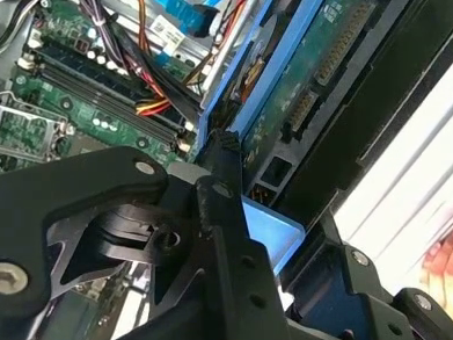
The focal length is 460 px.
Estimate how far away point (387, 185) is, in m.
0.456
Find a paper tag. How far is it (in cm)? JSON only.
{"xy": [173, 37], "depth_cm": 34.2}
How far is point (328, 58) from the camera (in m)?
0.116
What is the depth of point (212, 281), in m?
0.084
